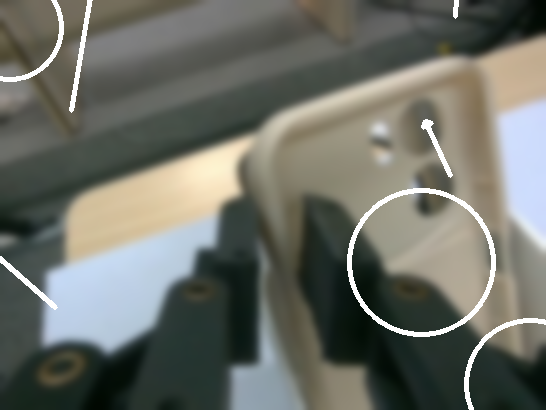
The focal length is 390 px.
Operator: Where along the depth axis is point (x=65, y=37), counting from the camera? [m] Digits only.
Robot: 1.29
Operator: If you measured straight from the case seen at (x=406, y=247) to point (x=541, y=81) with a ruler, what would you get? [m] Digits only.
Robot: 0.34
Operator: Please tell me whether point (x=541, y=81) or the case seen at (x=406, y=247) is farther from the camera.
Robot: point (x=541, y=81)
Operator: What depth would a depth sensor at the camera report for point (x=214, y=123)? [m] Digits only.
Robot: 1.46
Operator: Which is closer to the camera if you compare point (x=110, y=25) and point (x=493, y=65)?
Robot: point (x=493, y=65)
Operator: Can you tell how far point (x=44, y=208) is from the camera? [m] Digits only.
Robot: 1.29
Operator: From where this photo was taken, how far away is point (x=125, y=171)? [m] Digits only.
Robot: 1.36
